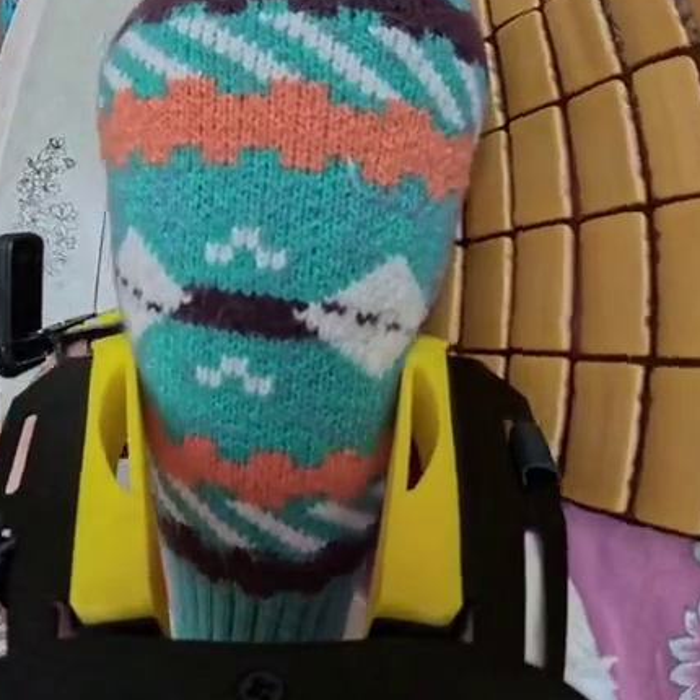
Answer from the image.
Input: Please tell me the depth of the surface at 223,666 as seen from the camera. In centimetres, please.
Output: 4.6 centimetres
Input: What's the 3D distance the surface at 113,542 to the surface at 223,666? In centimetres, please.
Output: 2.9 centimetres
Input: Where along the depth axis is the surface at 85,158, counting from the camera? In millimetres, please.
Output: 1062 millimetres
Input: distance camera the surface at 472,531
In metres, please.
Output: 0.074 metres
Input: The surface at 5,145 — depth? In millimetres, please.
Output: 961 millimetres
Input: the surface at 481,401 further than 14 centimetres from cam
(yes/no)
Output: no
